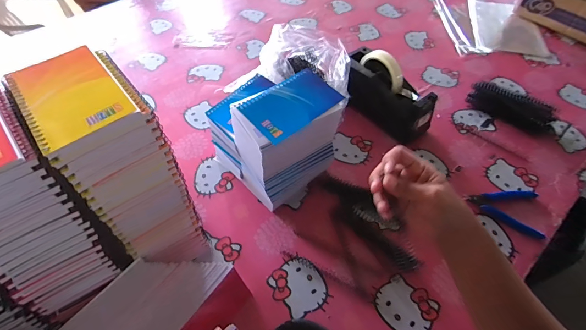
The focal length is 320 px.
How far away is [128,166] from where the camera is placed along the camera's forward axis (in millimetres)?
322

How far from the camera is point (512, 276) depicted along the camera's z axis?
0.349 metres

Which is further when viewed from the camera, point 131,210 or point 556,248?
point 556,248

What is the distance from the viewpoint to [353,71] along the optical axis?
0.635 metres

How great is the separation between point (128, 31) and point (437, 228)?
0.933 m

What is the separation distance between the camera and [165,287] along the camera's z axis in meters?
0.400

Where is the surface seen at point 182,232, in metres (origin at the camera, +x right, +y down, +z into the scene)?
(-0.151, 0.092, 0.441)

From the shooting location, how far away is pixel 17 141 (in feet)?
0.910

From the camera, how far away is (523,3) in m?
0.898

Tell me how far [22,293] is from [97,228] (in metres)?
0.094

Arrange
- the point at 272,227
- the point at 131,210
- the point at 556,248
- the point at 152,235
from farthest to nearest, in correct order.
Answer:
the point at 556,248, the point at 272,227, the point at 152,235, the point at 131,210

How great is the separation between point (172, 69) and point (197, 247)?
19.02 inches

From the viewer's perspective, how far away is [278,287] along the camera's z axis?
47.0cm

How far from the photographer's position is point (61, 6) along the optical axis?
1979 mm

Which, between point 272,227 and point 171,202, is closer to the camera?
point 171,202

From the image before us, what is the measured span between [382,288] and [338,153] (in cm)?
25.2

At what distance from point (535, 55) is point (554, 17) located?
144 mm

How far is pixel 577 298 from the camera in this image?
4.169 ft

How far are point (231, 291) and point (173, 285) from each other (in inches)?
3.30

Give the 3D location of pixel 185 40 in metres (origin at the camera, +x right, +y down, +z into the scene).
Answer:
(-0.284, -0.327, 0.855)

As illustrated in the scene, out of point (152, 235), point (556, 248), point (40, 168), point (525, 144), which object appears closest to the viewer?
point (40, 168)

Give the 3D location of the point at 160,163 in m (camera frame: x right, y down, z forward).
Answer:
(-0.140, -0.002, 0.344)

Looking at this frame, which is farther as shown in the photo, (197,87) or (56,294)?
(197,87)
